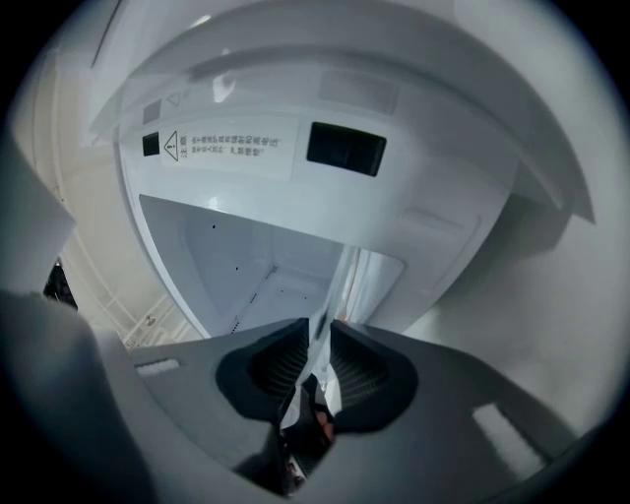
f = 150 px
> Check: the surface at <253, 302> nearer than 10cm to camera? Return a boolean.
false
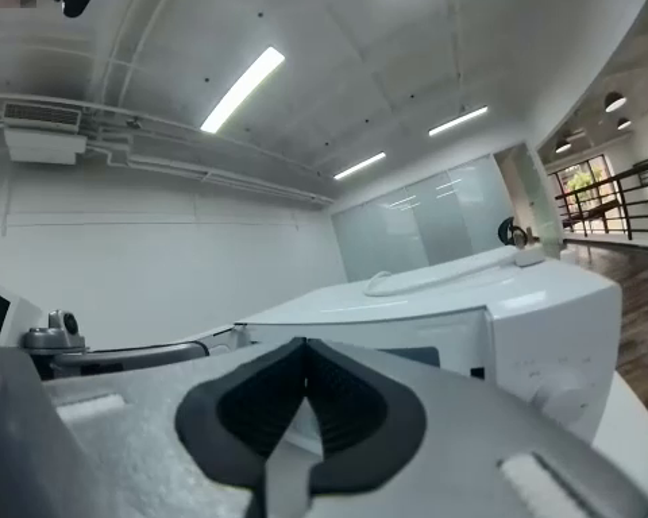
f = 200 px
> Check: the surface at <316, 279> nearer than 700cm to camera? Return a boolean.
true
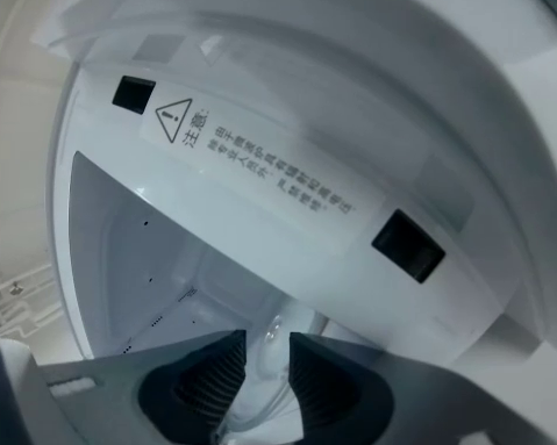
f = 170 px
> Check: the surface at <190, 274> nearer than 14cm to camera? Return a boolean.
false
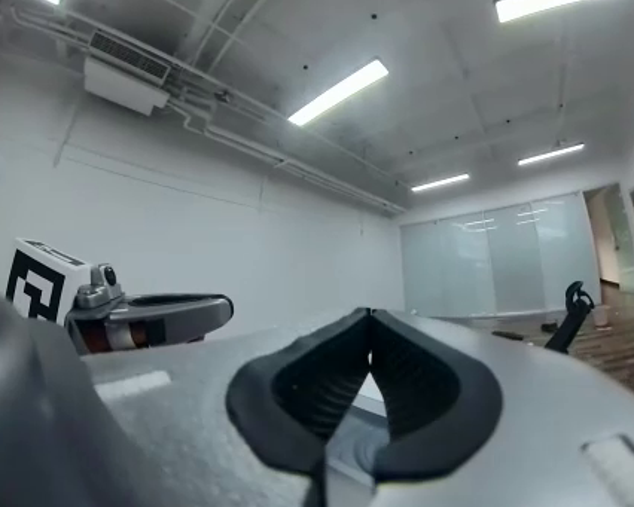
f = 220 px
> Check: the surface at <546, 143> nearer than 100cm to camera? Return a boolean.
false
